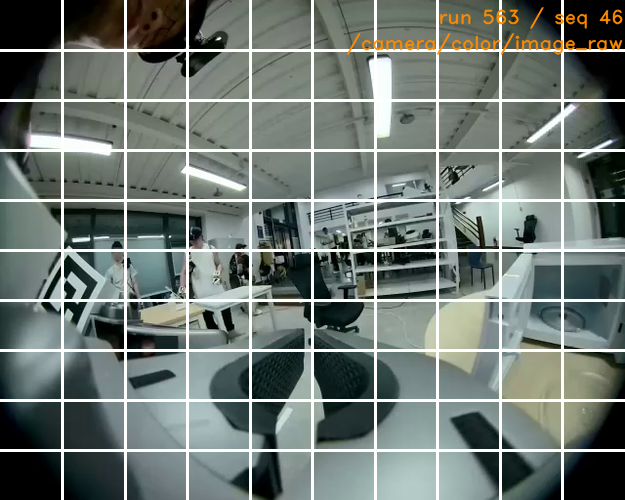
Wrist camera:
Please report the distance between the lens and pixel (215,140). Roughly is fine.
Around 1.6 metres.
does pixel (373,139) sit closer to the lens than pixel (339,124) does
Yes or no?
No.
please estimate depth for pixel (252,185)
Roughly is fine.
Around 3.2 metres.
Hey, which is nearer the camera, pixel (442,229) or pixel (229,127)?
Pixel (229,127).
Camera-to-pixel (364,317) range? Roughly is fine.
Around 2.1 metres.
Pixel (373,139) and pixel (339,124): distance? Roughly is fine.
Around 0.9 metres.
